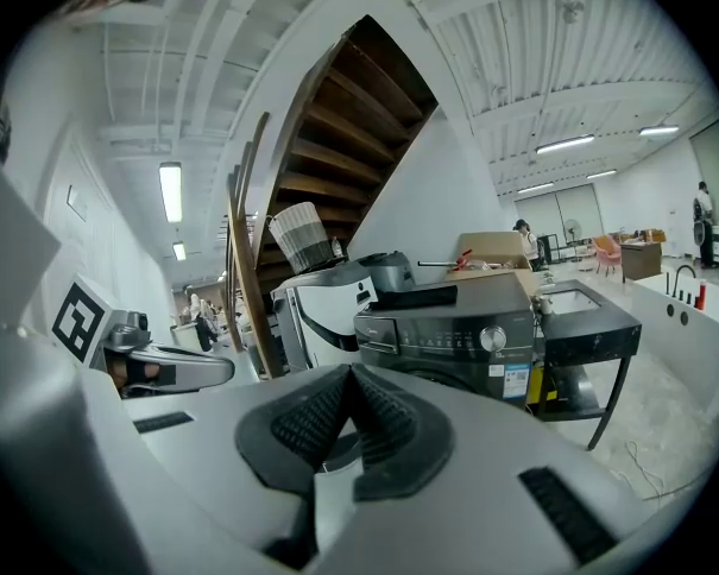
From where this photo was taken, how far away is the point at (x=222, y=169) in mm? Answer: 1463 mm
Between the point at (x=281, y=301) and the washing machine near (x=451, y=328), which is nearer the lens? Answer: the washing machine near (x=451, y=328)
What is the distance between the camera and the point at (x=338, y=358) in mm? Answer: 1002 mm
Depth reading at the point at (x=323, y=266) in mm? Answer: 1137 mm
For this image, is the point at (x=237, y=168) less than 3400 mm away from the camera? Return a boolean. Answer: true
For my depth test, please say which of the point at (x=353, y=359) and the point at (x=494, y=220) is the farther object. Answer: the point at (x=494, y=220)
